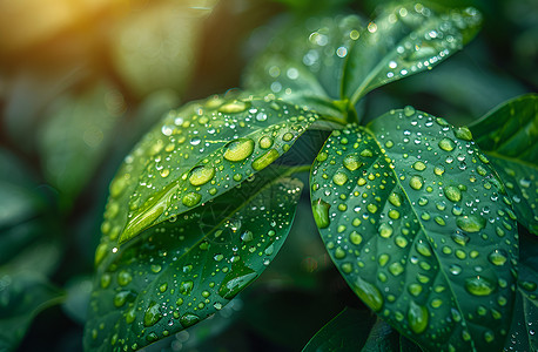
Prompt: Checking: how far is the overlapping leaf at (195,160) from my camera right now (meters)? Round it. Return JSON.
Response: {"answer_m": 0.11}

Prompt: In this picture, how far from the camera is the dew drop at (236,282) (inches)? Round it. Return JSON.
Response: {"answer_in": 4}

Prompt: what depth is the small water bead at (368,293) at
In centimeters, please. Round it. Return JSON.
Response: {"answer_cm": 9}

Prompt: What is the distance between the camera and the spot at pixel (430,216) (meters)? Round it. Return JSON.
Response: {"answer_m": 0.10}

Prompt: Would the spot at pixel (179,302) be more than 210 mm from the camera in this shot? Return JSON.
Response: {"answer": false}

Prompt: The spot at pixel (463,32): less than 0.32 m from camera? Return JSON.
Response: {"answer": true}

